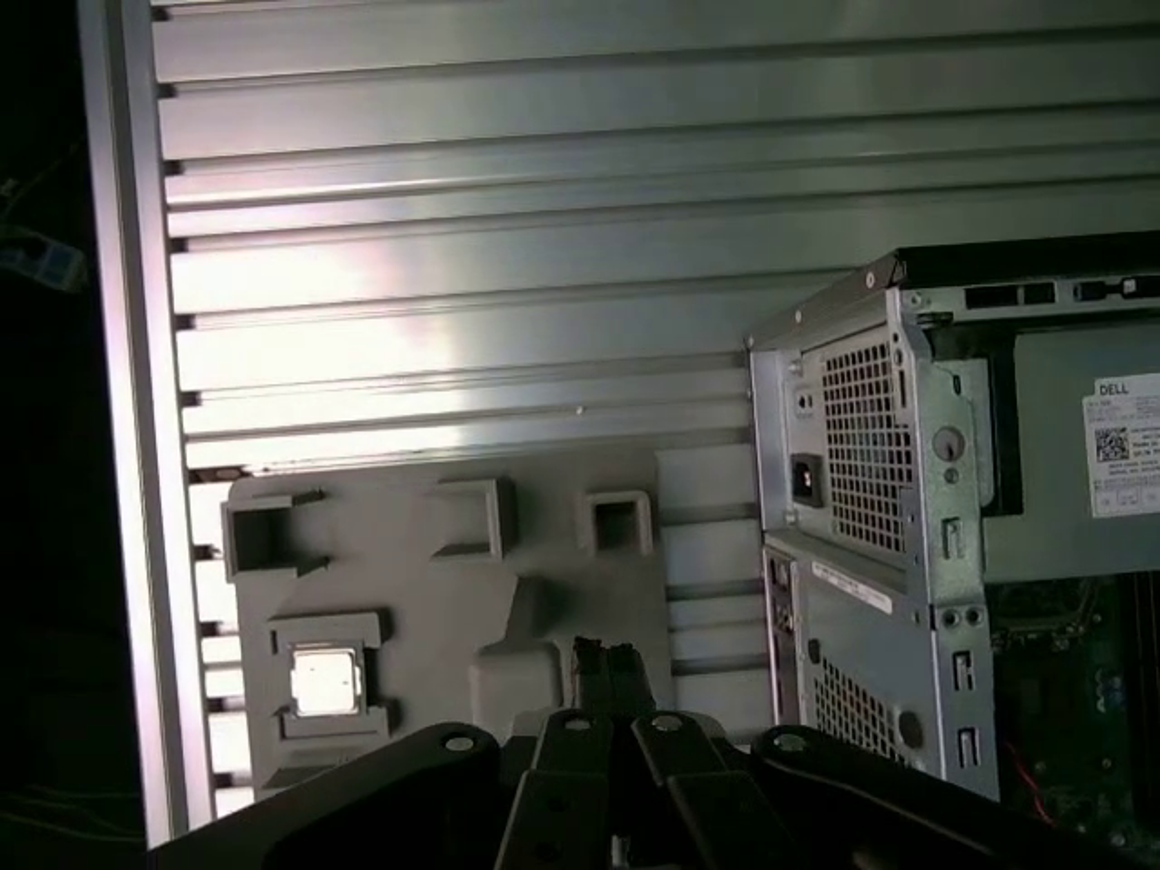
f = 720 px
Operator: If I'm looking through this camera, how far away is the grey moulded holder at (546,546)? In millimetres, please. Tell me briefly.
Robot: 368mm from the camera.
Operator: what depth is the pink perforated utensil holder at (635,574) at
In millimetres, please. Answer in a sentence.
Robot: I don't see a pink perforated utensil holder.
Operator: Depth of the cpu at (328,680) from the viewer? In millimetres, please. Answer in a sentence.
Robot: The depth is 352mm.
